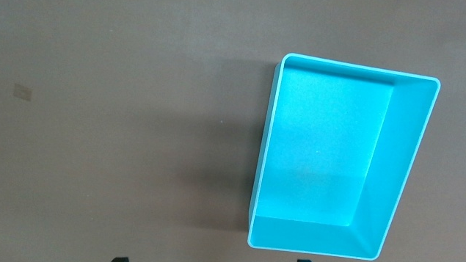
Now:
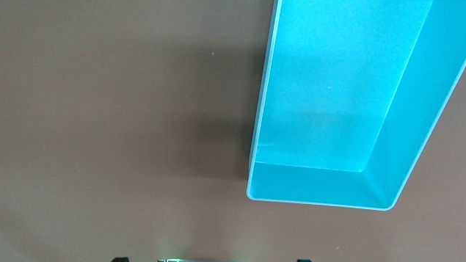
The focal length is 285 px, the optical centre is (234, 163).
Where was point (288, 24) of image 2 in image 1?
[283, 101]
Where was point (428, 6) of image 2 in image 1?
[389, 93]
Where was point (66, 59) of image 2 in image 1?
[98, 122]
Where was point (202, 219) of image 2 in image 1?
out of view
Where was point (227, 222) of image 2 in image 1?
out of view
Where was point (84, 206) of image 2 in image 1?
[89, 255]
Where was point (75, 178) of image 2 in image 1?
[86, 226]
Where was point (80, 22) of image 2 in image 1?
[115, 93]
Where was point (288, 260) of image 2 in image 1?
out of view
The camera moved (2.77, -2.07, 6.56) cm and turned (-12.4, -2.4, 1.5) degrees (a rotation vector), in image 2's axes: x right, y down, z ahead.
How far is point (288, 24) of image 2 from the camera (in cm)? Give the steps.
Match in image 1: (283, 101)
Lens distortion: small
Without the rotation = (283, 101) rotated by (12.4, 2.4, -1.5) degrees = (297, 30)
Disparity in x = 297 - 288 = 9 px, too small to triangulate
Depth by eye ≈ 40.6 cm
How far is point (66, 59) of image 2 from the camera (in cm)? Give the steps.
Match in image 1: (98, 122)
Lens distortion: small
Without the rotation = (98, 122) rotated by (12.4, 2.4, -1.5) degrees = (104, 61)
Disparity in x = 104 - 66 = 38 px
Pixels from centre = 104 - 234 = -130 px
Depth = (focal length × move right - pixels from centre × move ahead) / disparity = (285 × 2.77 - (-130) × 6.56) / 38 = (789.45 - (-852.8)) / 38 = 1642.25 / 38 = 43.2 cm
